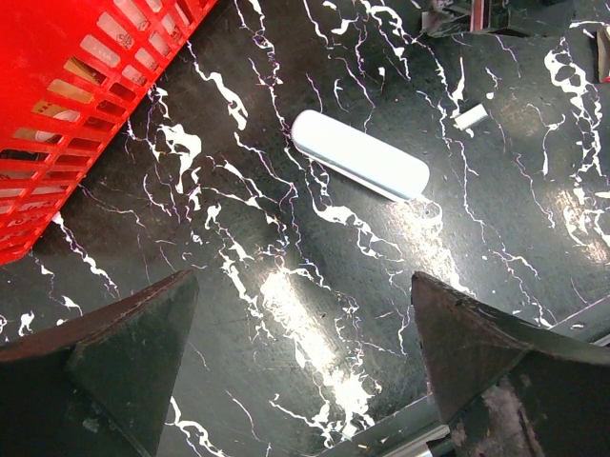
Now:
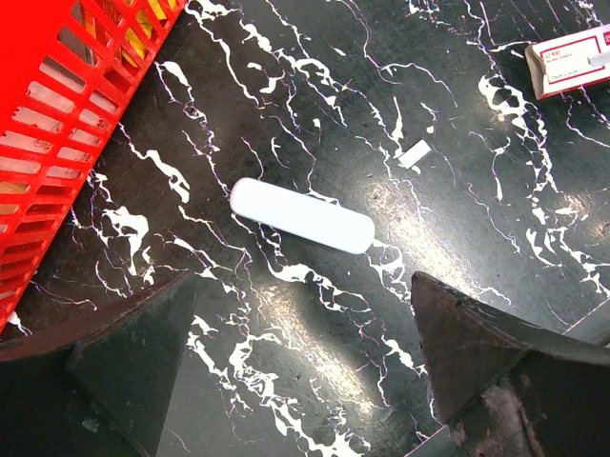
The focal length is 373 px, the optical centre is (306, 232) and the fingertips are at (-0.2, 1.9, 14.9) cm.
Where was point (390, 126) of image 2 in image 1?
[452, 86]
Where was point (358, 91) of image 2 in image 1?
[427, 47]
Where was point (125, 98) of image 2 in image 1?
[201, 13]
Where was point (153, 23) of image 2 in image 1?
out of view
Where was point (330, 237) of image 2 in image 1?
[386, 177]
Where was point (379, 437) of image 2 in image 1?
[391, 382]
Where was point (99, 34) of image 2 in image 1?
out of view
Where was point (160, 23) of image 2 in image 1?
out of view
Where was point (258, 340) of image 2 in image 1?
[291, 274]
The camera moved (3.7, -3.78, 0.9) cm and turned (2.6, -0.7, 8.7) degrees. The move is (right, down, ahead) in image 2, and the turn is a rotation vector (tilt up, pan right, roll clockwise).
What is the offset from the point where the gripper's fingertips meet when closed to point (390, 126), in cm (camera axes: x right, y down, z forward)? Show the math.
In image 1: (452, 86)
Lens distortion: small
With the camera's turn undone = (452, 86) rotated by (-2.6, 0.7, -8.7) degrees = (432, 84)
Shift in x = 432 − 390 = 42 px
Pixels from centre = 432 − 306 = 126 px
Depth = (focal length × move right − pixels from centre × move ahead) / shift = (373 × 3.7 − 126 × 0.9) / 42 = (1380.1 − 113.4) / 42 = 1266.7 / 42 = 30.2 cm
Right of the camera = (x − centre x) × depth / focal length = (390 − 306) × 30.2 / 373 = 6.8 cm
Down from the camera = (y − centre y) × depth / focal length = (126 − 232) × 30.2 / 373 = -8.6 cm
Offset = (right, down, depth) − fingertips = (6.8, -8.6, 30.2) − (-0.2, 1.9, 14.9) = (7.0, -10.5, 15.3) cm
Between the fingers? no
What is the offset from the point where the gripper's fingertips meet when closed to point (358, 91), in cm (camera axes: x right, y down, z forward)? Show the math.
In image 1: (427, 47)
Lens distortion: small
With the camera's turn undone = (427, 47) rotated by (-2.6, 0.7, -8.7) degrees = (402, 51)
Shift in x = 402 − 358 = 44 px
Pixels from centre = 402 − 306 = 96 px
Depth = (focal length × move right − pixels from centre × move ahead) / shift = (373 × 3.7 − 96 × 0.9) / 44 = (1380.1 − 86.4) / 44 = 1293.7 / 44 = 29.4 cm
Right of the camera = (x − centre x) × depth / focal length = (358 − 306) × 29.4 / 373 = 4.1 cm
Down from the camera = (y − centre y) × depth / focal length = (91 − 232) × 29.4 / 373 = -11.1 cm
Offset = (right, down, depth) − fingertips = (4.1, -11.1, 29.4) − (-0.2, 1.9, 14.9) = (4.3, -13.0, 14.5) cm
Between the fingers? no
